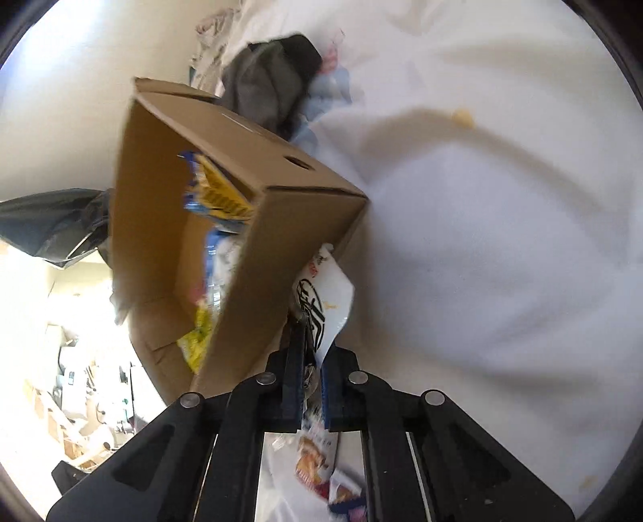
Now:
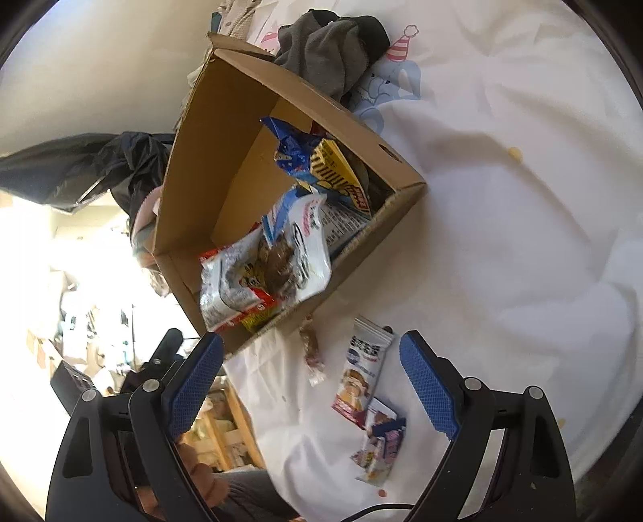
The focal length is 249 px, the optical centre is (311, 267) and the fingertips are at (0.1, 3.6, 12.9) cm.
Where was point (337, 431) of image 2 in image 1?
[305, 501]
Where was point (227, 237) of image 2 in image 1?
[189, 290]
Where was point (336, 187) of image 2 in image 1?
[236, 216]
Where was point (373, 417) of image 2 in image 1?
[335, 492]
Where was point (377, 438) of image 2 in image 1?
[339, 515]
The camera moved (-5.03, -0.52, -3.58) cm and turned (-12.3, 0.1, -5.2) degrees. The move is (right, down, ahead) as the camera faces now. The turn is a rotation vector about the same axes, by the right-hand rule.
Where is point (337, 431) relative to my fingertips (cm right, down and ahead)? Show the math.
Match in image 1: (305, 501)
Lens distortion: too large to triangulate
Depth ≈ 22.8 cm
Right of the camera ≈ 2.9 cm
Down from the camera ≈ 18.1 cm
From the fingertips = (right, down, depth) - fingertips = (2.9, 18.1, 22.8) - (0.1, 3.6, 12.9) = (2.8, 14.5, 9.9) cm
If I closed now, would that point be between the fingertips? no
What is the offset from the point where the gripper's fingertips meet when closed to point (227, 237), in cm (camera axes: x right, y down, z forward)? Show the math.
Match in image 1: (189, 290)
Lens distortion: too large to triangulate
Depth ≈ 34.6 cm
Right of the camera ≈ -12.2 cm
Down from the camera ≈ -4.4 cm
From the fingertips = (right, down, depth) - fingertips = (-12.2, -4.4, 34.6) - (0.1, 3.6, 12.9) = (-12.3, -8.0, 21.7) cm
If I closed now, would that point be between the fingertips? no
